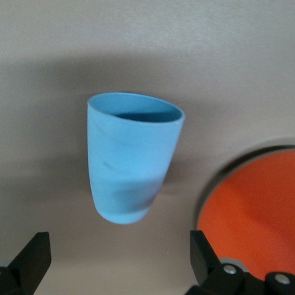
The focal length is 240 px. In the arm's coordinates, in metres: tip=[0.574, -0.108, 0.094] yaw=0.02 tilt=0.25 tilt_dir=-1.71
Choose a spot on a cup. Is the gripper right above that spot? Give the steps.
Cup: pixel (131, 157)
Going straight down, the gripper lands at: (124, 201)
Error right in the picture ≈ 0.006 m
Error up in the picture ≈ 0.044 m
Picture right, in the arm's axes = (cos(yaw), sin(yaw)) = (cos(0.02), sin(0.02)) = (1.000, 0.020)
Picture up, in the arm's axes = (-sin(yaw), cos(yaw)) = (-0.020, 1.000)
Move = error right × picture right + error up × picture up = 0.006 × (1.000, 0.020) + 0.044 × (-0.020, 1.000) = (0.005, 0.044) m
New position = tip + move = (0.574, -0.108) + (0.005, 0.044) = (0.579, -0.064) m
Distance to move = √(0.005² + 0.044²) = 0.044 m
Lined up (within 0.02 m)? 0.044 ≥ 0.02, so no
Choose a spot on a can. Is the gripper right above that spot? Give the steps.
Can: pixel (273, 206)
Going straight down, the gripper lands at: (124, 201)
Error right in the picture ≈ 0.112 m
Error up in the picture ≈ 0.010 m, after correcting for the viewing angle (in raw pixels, the point is below the landing spot)
Picture right, in the arm's axes = (cos(yaw), sin(yaw)) = (cos(0.02), sin(0.02)) = (1.000, 0.020)
Picture up, in the arm's axes = (-sin(yaw), cos(yaw)) = (-0.020, 1.000)
Move = error right × picture right + error up × picture up = 0.112 × (1.000, 0.020) + 0.010 × (-0.020, 1.000) = (0.112, 0.012) m
New position = tip + move = (0.574, -0.108) + (0.112, 0.012) = (0.686, -0.096) m
Distance to move = √(0.112² + 0.012²) = 0.113 m
Lined up (within 0.02 m)? 0.113 ≥ 0.02, so no
